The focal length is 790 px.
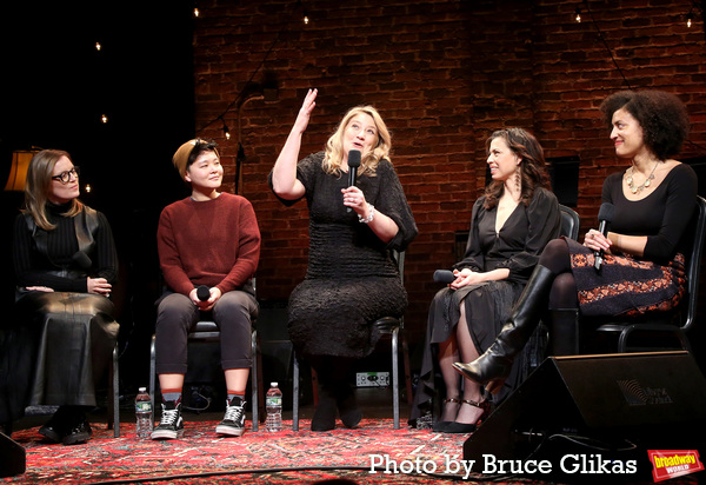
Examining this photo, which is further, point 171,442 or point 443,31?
point 443,31

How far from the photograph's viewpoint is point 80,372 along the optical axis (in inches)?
126

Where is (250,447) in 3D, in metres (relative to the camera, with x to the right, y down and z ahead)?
(-0.36, 0.72, 2.79)

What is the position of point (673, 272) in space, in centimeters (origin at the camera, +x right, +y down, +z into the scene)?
(116, 11, 287)

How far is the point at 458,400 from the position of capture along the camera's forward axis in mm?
3121

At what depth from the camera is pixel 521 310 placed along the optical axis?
2.78 m

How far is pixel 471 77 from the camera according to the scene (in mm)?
5746

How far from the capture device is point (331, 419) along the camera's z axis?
3283 millimetres

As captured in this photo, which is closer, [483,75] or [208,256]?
[208,256]

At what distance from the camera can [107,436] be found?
3328mm

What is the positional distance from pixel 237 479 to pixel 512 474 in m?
0.74

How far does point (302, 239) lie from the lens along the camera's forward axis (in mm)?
5984

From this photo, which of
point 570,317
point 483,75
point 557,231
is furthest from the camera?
point 483,75

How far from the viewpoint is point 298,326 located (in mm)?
3283

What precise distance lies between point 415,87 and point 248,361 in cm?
315

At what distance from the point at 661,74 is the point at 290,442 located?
3.99 metres

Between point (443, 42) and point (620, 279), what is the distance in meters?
3.40

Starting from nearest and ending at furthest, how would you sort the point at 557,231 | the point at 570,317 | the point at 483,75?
the point at 570,317 → the point at 557,231 → the point at 483,75

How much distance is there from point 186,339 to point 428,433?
107 centimetres

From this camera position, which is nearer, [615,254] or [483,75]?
[615,254]

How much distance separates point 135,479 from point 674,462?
140cm

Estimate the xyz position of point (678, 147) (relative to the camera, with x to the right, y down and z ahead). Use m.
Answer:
(1.28, -0.37, 3.11)

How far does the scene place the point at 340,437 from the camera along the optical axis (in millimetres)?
3023
